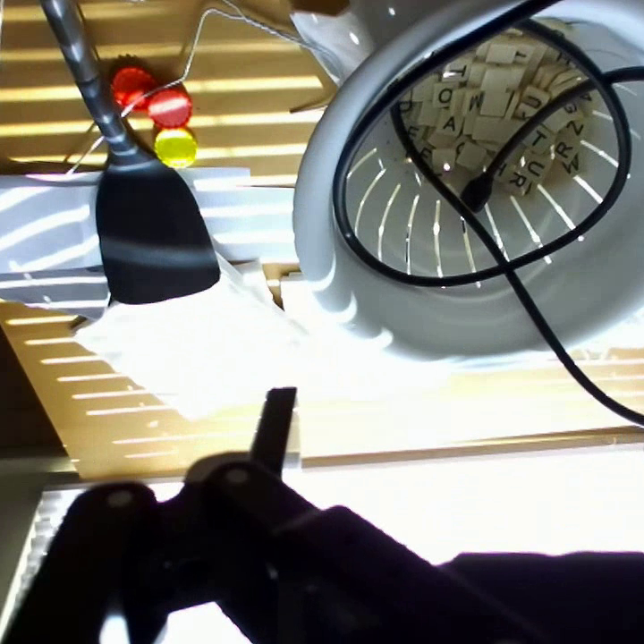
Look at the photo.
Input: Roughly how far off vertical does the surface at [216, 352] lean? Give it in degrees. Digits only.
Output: 87
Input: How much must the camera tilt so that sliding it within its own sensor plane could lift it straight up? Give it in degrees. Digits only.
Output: 48
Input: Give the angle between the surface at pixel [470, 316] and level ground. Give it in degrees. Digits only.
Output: 81
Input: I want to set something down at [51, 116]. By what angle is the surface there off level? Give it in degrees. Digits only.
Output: 0
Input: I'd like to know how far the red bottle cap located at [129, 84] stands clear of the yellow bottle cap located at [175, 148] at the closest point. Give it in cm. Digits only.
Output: 2
